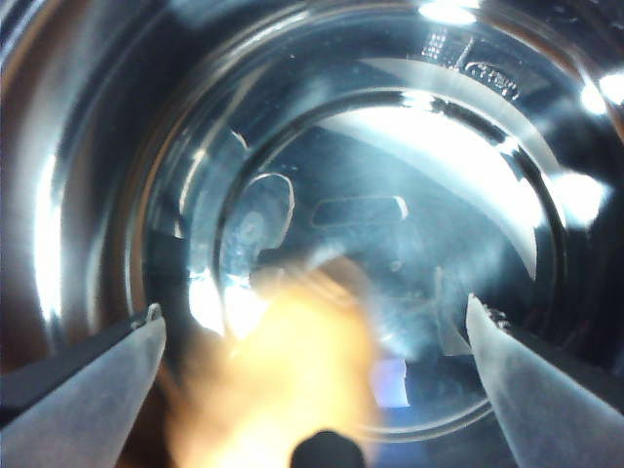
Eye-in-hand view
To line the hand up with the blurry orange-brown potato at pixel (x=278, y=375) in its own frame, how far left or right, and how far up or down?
It's 1.5 cm to the left and 3.6 cm down in the gripper's frame.
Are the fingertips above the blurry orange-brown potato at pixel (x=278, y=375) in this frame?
Yes.
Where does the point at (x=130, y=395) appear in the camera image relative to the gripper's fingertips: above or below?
In the camera image, the point at (x=130, y=395) is below the gripper's fingertips.
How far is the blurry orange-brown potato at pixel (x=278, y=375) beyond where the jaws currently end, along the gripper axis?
The blurry orange-brown potato at pixel (x=278, y=375): 1.7 cm.
